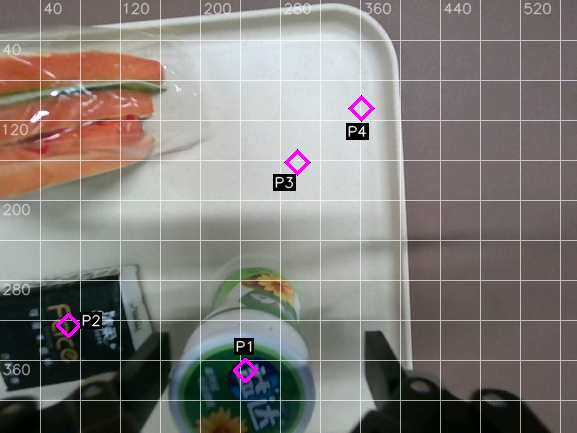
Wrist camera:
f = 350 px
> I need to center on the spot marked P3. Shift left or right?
I'm going with right.
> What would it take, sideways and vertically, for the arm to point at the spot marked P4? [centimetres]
Adjust 4.7cm to the right and 10.7cm up.
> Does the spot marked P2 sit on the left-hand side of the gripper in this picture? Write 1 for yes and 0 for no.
1
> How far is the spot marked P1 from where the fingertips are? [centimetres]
Something like 3.4cm.
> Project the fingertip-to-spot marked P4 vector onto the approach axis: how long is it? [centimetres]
Estimated 5.0cm.
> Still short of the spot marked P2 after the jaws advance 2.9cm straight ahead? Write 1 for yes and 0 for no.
0
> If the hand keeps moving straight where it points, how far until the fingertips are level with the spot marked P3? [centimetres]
That'd be 5.0cm.
